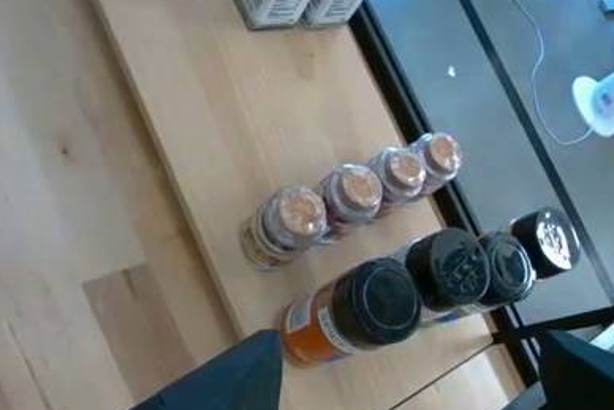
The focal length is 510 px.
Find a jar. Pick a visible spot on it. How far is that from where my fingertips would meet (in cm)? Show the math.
Where the fingertips would meet: at (416, 350), depth ~ 10.9 cm
Jar: at (358, 315), depth ~ 24.7 cm
Ahead = object depth - fingertip depth = 24.7 - 10.9 = 13.8 cm
Right of the fingertips ~ -1.4 cm
Down from the fingertips ~ 0.7 cm
Distance = sqrt(ahead**2 + right**2 + down**2) = sqrt(13.8**2 + (-1.4)**2 + 0.7**2) = 13.9 cm
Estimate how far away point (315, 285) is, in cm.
35.8
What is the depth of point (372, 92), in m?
0.44
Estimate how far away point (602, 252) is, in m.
2.01
